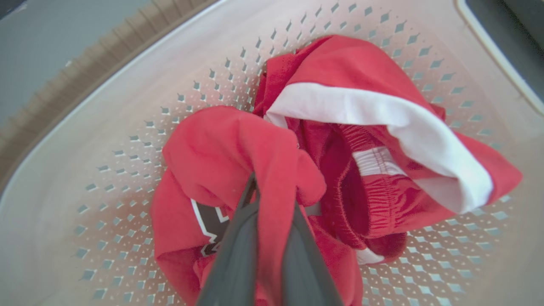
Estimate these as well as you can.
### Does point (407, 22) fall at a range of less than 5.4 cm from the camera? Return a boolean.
false

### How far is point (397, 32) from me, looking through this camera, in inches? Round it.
Roughly 5 in from the viewpoint.

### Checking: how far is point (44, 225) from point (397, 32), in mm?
I get 260 mm.

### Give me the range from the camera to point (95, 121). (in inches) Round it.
Estimated at 4 in.

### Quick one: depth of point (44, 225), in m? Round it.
Close to 0.12 m.

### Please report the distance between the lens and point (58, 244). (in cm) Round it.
That's 13 cm.

